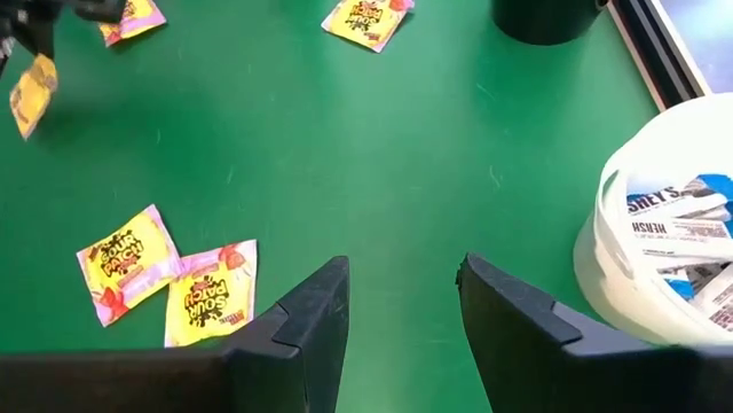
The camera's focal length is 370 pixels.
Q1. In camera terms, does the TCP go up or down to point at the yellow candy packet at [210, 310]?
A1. down

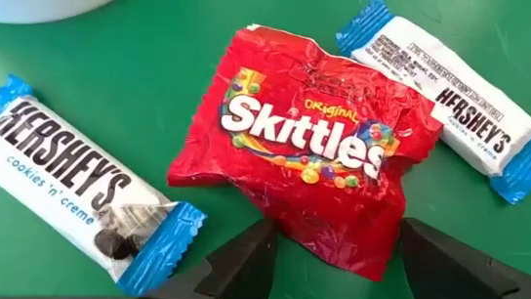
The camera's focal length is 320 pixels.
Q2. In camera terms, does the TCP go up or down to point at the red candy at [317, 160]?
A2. up

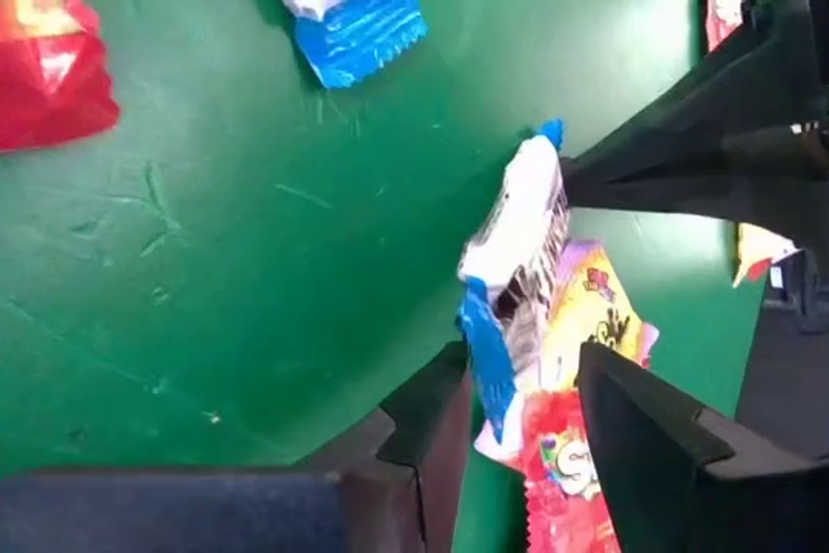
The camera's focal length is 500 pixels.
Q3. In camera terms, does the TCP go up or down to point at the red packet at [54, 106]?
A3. up

